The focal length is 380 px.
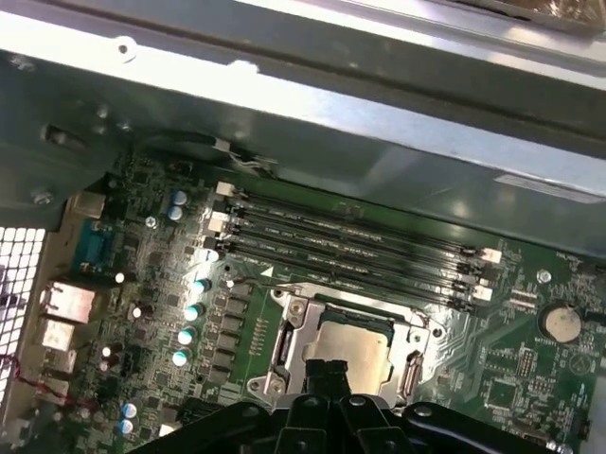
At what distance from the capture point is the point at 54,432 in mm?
212

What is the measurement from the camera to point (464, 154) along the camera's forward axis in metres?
0.068

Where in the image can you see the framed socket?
[346, 345]

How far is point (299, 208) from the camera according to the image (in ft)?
0.710

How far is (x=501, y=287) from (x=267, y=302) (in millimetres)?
135

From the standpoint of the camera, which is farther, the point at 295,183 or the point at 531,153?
the point at 295,183

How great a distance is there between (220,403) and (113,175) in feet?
0.478

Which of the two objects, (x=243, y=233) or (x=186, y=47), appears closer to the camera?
(x=186, y=47)

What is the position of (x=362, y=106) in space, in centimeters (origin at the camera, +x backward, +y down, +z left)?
(-6.9, -2.3, -1.1)

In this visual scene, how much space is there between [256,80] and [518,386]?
0.229 meters

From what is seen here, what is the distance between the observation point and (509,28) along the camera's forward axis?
24.2 centimetres

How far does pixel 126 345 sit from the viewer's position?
0.714 feet

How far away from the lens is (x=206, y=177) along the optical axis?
21.9 cm

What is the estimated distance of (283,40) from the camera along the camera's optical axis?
0.068 meters

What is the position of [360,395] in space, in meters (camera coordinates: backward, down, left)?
(-0.119, 0.053, -0.019)

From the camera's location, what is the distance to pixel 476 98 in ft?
0.220

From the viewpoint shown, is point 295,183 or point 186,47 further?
point 295,183
